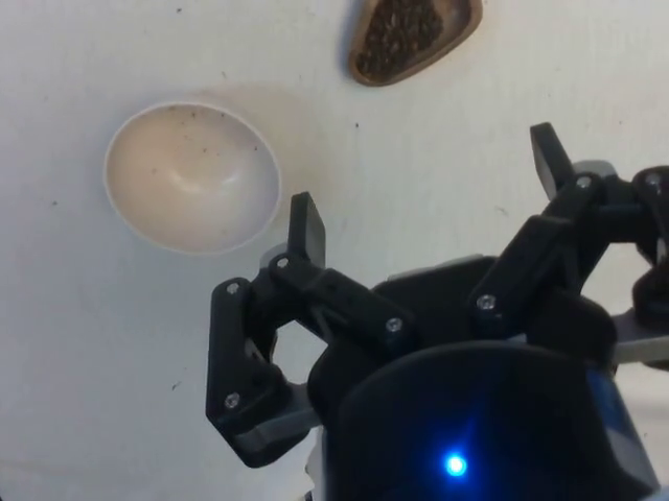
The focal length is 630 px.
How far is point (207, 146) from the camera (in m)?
0.476
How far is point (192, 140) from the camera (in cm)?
47.2
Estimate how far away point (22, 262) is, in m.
0.532
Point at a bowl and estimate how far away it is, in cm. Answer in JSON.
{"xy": [193, 180], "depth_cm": 48.6}
